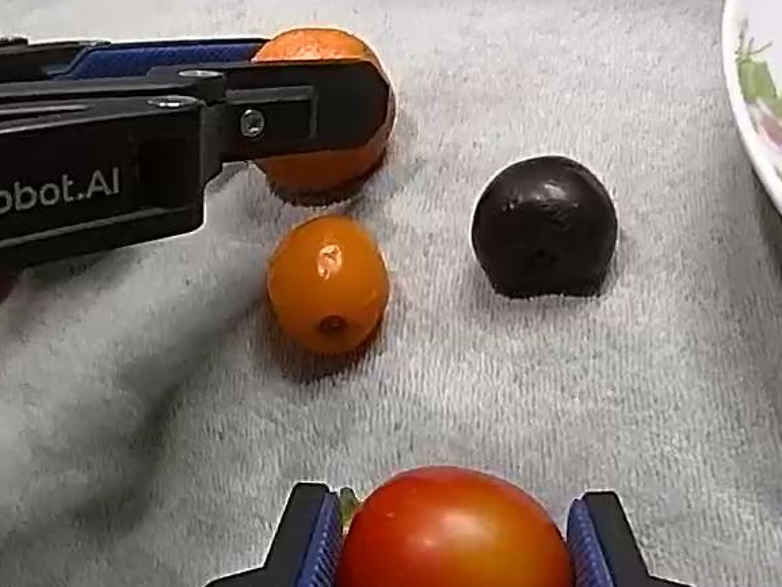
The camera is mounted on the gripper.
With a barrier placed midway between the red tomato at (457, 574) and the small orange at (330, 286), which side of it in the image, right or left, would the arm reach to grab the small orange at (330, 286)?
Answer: left
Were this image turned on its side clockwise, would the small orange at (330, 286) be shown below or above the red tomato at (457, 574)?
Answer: above
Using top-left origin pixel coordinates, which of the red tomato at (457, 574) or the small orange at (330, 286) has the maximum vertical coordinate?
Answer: the red tomato
